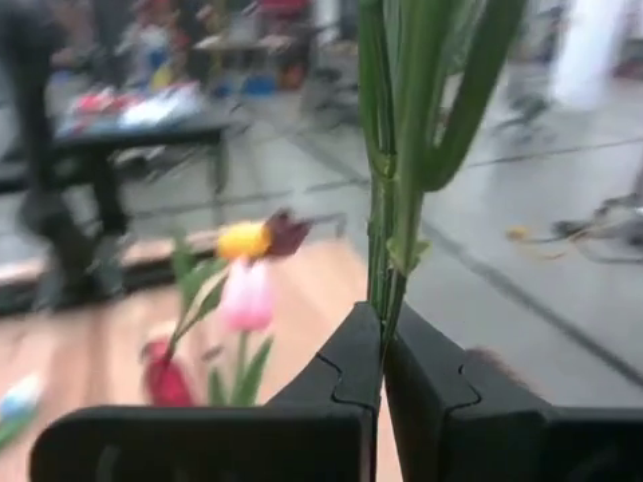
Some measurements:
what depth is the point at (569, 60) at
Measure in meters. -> 4.657
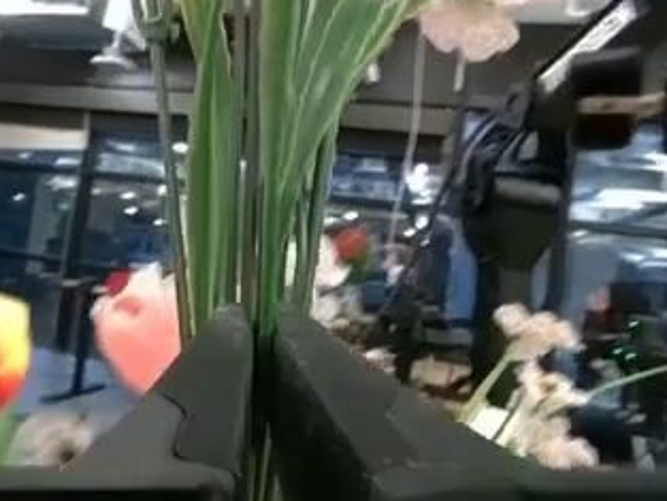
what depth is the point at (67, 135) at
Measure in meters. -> 4.955
